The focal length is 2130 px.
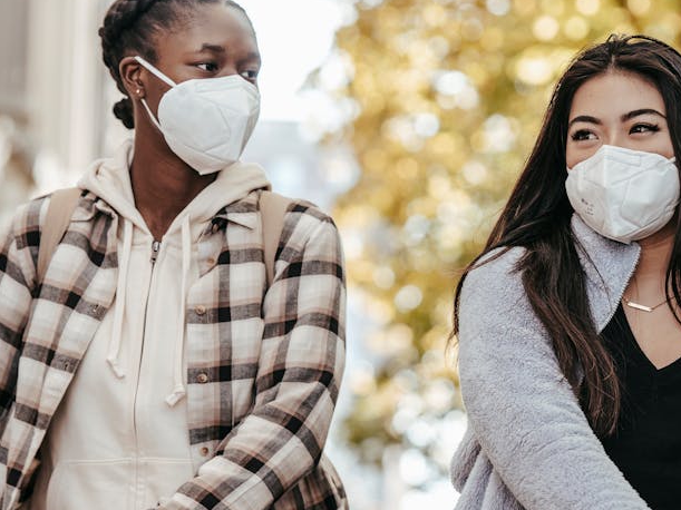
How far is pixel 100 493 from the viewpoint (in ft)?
14.2

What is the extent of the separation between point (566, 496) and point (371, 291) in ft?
61.3

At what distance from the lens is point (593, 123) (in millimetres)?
4252

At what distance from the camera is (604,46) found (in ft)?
14.4

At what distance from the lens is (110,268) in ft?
14.9

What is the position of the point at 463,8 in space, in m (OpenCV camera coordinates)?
(1.10, -2.21, 19.08)

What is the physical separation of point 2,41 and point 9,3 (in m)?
0.60

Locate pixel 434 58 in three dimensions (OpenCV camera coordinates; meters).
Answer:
(0.86, -1.80, 19.52)

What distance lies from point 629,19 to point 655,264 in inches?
595

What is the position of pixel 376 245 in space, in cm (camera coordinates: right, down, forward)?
(38, -10, 2300)

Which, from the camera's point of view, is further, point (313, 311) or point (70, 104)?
point (70, 104)

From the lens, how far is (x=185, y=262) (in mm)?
4520

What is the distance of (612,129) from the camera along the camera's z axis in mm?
4219

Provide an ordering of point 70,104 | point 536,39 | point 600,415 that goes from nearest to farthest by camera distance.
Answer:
point 600,415, point 536,39, point 70,104

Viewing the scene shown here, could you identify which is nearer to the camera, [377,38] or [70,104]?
[377,38]

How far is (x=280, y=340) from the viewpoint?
4.44 metres

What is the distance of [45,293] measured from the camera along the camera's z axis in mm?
4535

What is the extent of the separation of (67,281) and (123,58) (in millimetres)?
537

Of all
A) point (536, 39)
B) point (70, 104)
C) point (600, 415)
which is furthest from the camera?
point (70, 104)

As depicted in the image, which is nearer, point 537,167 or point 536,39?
point 537,167

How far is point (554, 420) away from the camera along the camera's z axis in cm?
390

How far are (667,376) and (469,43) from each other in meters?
15.3

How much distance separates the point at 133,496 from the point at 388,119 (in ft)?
51.5
